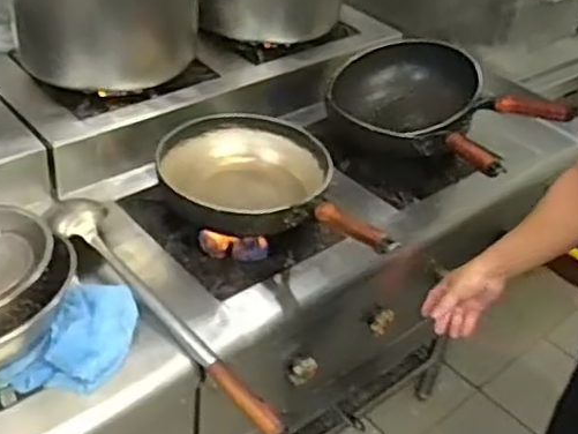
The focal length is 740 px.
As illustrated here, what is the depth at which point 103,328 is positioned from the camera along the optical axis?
953 mm

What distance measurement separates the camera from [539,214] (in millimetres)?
1136

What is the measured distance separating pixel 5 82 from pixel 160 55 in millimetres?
309

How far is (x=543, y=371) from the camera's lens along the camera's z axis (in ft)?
6.637

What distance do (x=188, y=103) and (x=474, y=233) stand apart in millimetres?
594

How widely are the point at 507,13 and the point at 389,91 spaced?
1.266 feet

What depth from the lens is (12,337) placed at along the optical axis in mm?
900

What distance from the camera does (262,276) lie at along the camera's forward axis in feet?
3.613

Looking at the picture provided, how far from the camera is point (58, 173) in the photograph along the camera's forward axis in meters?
1.203

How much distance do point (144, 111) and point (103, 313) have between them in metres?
0.492

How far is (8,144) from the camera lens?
46.52 inches

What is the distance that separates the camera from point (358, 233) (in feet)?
3.170

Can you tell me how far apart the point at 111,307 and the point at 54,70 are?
0.511 metres

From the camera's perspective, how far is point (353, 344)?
132.1cm

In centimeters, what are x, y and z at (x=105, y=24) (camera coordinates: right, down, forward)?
(-32.4, -33.9, 126.1)

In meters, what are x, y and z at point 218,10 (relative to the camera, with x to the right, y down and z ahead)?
(-0.143, -0.412, 1.442)

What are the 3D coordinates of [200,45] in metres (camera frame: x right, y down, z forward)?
(-0.180, -0.345, 1.449)

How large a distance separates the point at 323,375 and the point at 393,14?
99.3 cm
